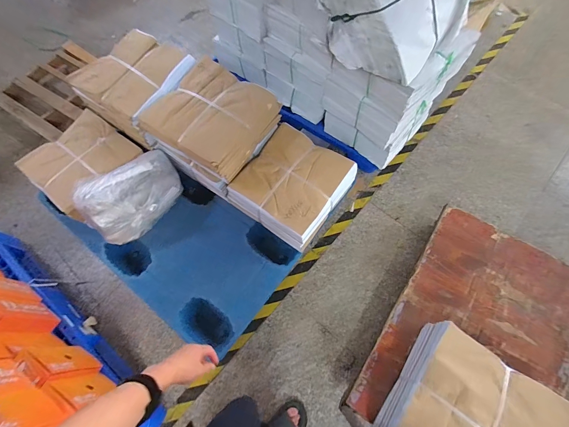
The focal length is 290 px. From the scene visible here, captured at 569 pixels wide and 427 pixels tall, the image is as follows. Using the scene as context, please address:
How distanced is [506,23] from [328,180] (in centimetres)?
208.2

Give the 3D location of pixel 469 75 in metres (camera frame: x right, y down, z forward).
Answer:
(1.203, -0.896, 1.875)

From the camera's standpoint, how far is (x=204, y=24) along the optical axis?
224.2cm

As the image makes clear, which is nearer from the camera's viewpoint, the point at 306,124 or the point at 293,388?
the point at 293,388

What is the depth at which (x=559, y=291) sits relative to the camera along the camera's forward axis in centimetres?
117.0

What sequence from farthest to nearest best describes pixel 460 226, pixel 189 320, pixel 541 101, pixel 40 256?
pixel 541 101, pixel 40 256, pixel 460 226, pixel 189 320

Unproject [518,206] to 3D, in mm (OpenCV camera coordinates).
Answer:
(1226, -37, 1506)

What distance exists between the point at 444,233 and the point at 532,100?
140.9 centimetres

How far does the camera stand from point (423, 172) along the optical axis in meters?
1.542

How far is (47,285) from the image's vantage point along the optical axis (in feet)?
4.195

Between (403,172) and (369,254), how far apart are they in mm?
511

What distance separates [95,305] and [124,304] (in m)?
0.131

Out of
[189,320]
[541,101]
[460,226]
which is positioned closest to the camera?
[189,320]

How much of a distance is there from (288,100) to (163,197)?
82.3 centimetres

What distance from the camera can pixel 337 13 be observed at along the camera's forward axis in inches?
37.31

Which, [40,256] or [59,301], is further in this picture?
[40,256]

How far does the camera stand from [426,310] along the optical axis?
1.124 meters

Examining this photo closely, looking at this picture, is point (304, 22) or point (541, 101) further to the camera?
point (541, 101)

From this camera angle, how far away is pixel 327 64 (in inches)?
47.17

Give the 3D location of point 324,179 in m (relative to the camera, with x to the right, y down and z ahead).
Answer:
(0.168, -0.140, 1.197)

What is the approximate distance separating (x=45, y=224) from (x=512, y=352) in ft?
7.268

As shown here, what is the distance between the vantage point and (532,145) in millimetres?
1706

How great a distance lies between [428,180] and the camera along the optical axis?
1.523 m
